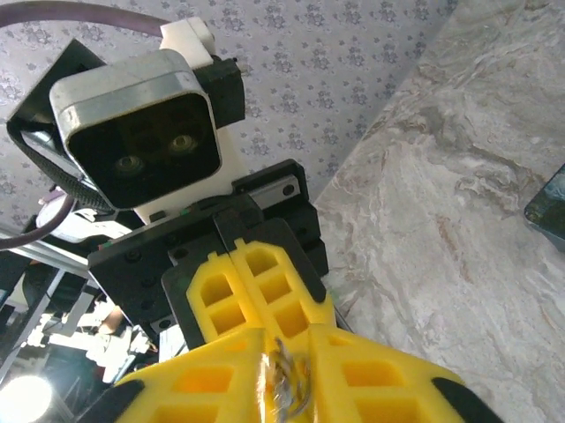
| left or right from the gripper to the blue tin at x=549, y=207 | right |
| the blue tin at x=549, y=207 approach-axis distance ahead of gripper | 22.0 cm |
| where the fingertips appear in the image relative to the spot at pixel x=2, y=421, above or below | above |
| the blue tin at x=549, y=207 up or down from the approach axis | down |
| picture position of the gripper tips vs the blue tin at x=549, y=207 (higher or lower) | lower |
